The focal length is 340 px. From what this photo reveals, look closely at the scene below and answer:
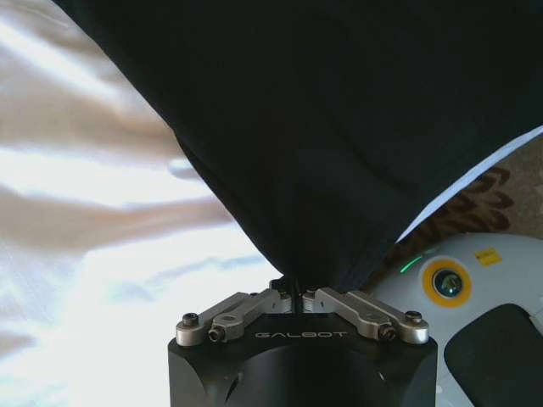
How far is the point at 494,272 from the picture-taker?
568 millimetres

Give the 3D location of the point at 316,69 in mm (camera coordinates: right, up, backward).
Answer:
(35, 113, -272)

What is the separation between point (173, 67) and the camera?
273 millimetres

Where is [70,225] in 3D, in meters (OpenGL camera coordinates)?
(-0.152, -0.014, -0.249)

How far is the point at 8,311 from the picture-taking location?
23.7cm

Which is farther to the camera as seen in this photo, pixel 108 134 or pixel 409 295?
pixel 409 295

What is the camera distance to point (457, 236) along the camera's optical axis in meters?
0.656

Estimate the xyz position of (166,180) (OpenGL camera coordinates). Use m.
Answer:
(-0.081, 0.021, -0.252)

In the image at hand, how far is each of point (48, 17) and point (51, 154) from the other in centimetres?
14.3

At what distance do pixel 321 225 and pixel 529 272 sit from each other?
0.507 metres

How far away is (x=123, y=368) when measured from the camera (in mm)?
245

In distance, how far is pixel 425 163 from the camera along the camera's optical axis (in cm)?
28.9

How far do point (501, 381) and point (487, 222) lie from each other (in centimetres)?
40.6

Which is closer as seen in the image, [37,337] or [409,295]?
[37,337]

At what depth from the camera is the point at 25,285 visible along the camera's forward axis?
239 millimetres

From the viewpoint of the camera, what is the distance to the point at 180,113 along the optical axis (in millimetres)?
266

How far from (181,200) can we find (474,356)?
538 mm

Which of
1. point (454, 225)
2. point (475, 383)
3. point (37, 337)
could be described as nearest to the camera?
point (37, 337)

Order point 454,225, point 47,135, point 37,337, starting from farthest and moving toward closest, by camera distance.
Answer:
point 454,225, point 47,135, point 37,337

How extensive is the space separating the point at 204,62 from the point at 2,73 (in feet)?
0.625

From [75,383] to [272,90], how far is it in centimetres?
26.7

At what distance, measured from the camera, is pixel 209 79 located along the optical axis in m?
0.271

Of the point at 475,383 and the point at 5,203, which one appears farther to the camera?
the point at 475,383
